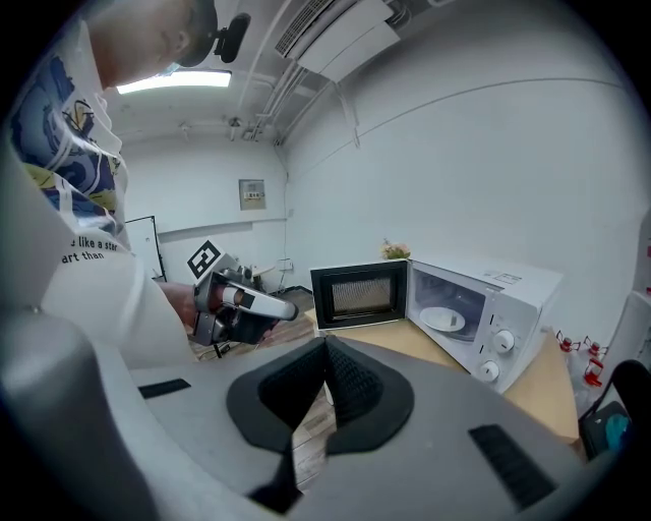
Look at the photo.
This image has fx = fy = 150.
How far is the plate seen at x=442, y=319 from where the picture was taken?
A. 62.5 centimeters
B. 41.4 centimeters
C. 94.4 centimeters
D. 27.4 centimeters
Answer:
B. 41.4 centimeters
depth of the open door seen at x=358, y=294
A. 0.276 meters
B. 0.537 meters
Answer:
B. 0.537 meters
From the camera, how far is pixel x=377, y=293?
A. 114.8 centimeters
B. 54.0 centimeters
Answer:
B. 54.0 centimeters
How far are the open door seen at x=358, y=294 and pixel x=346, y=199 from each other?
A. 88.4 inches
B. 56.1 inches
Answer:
B. 56.1 inches
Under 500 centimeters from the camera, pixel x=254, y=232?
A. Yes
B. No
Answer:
A. Yes
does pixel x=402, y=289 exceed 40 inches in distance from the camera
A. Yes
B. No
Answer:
B. No
